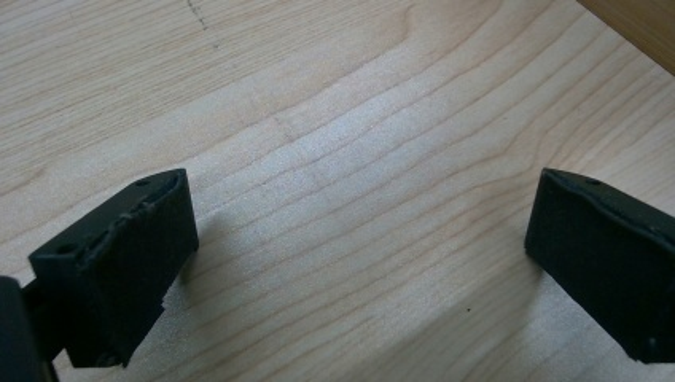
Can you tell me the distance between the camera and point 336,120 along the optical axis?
0.11m

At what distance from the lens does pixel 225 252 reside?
0.09 metres

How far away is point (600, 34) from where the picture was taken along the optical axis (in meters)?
0.13

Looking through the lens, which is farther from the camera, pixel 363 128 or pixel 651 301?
pixel 363 128

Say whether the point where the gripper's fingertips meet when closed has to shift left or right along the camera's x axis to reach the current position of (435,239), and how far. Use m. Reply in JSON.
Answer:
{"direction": "right", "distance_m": 0.017}

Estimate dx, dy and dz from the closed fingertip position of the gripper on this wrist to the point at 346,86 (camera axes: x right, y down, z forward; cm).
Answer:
(-0.7, -3.7, 0.4)

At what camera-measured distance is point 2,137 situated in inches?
4.18

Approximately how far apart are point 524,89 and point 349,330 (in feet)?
0.32

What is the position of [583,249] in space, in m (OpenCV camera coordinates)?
(0.050, 0.012, 0.070)

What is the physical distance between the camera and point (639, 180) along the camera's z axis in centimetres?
10.4

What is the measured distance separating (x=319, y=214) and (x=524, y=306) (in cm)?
5.9

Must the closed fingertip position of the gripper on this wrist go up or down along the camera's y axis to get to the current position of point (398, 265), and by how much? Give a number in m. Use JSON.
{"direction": "down", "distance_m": 0.018}

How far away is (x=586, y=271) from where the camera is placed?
0.07 metres

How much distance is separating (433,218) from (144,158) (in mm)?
88

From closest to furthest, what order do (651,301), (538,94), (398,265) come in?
(651,301) → (398,265) → (538,94)

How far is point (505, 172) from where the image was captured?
0.10 metres

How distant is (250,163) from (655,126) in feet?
0.43

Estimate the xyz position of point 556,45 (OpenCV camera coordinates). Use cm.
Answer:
(7.9, -5.3, 12.3)

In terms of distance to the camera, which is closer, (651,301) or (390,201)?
(651,301)

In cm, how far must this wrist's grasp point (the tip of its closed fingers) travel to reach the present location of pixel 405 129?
2.4

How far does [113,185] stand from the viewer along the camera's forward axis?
3.95 inches

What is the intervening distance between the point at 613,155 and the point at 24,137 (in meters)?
0.18

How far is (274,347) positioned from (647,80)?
0.15m

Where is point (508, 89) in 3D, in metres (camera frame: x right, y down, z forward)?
(0.058, -0.034, 0.116)

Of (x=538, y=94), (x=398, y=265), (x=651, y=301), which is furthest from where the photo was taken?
(x=538, y=94)

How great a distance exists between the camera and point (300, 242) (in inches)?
3.74
